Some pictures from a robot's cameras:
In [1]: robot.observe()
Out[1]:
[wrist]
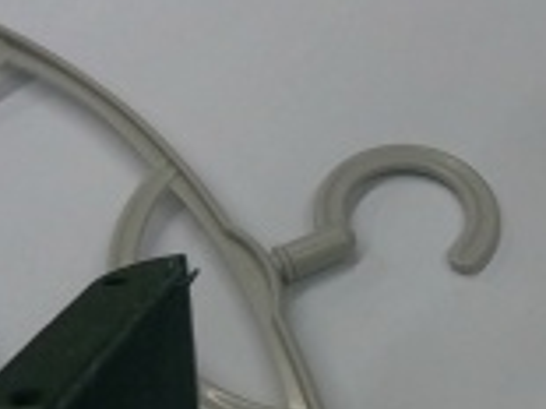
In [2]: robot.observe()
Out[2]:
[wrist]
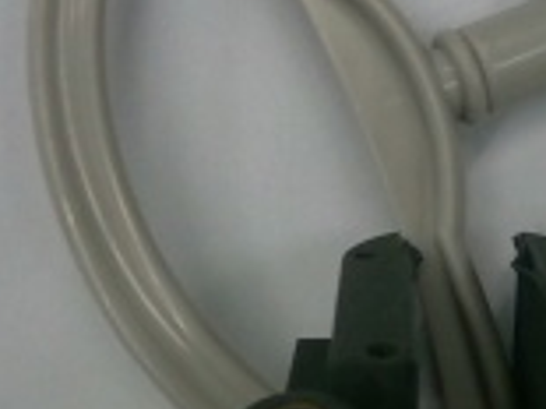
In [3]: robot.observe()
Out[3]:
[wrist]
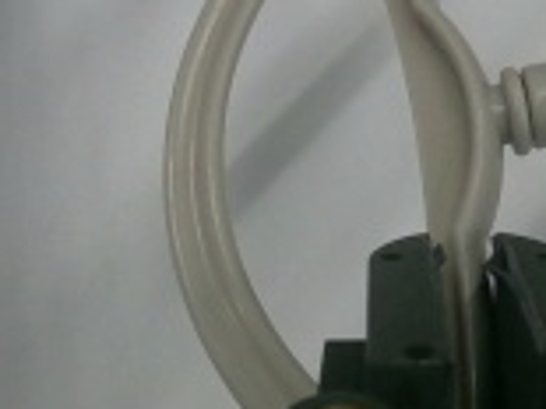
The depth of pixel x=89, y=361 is 6.6 in.
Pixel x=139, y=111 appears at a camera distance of 7.4 in.
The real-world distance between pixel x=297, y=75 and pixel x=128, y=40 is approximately 1.6 in.
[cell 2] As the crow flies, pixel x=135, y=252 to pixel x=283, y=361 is 1.1 in.
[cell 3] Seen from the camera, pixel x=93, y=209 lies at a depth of 7.0 in.
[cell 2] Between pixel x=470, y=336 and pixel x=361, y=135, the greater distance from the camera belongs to pixel x=361, y=135.
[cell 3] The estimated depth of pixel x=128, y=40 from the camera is 7.7 in.
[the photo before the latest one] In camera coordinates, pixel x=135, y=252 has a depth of 3.9 in.
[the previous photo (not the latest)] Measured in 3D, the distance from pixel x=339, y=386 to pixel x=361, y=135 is 2.0 in.
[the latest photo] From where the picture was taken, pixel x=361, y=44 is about 8.1 in away.
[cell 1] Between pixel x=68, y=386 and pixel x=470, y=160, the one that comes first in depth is pixel x=68, y=386.
